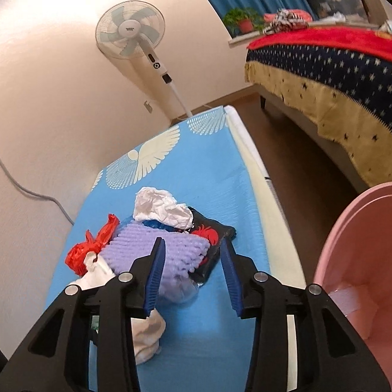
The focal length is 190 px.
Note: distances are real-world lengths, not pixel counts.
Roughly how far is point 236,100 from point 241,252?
1.502 meters

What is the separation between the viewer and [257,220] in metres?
0.183

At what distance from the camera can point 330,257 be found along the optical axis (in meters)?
0.136

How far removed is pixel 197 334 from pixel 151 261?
0.103 meters

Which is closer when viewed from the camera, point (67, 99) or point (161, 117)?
point (67, 99)

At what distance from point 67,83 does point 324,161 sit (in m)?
1.081

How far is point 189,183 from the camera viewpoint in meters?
0.294

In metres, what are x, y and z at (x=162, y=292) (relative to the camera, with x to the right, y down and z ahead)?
(-0.029, 0.083, 0.143)

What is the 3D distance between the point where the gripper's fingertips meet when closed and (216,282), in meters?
0.062

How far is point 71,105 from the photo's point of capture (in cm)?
51.6

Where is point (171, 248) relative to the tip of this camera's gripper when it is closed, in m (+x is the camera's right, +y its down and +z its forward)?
(-0.020, 0.012, 0.040)

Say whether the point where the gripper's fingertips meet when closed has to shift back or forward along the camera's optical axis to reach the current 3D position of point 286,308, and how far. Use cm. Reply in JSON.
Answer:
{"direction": "back", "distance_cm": 6.5}

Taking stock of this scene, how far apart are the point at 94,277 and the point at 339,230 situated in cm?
24.6

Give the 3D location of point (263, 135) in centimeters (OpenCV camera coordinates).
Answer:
(36.7, -32.9, 92.2)

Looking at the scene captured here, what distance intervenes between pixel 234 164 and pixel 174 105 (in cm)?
134.6

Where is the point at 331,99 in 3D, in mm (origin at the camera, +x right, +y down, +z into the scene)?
(292, -209, 278)

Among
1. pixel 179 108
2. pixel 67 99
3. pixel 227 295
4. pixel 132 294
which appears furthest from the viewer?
pixel 179 108

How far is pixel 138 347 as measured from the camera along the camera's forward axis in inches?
4.86

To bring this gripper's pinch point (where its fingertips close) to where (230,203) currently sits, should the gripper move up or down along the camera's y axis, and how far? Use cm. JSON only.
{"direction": "up", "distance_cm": 3.0}

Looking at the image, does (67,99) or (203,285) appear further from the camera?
(67,99)

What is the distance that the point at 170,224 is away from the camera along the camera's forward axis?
223 millimetres

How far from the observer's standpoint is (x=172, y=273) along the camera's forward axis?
14.6cm

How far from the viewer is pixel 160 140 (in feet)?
1.575

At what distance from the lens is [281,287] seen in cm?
6.8

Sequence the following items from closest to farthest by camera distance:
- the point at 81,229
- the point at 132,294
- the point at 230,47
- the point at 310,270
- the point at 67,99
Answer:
1. the point at 132,294
2. the point at 81,229
3. the point at 310,270
4. the point at 67,99
5. the point at 230,47

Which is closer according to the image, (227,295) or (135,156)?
(227,295)

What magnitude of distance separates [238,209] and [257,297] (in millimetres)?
145
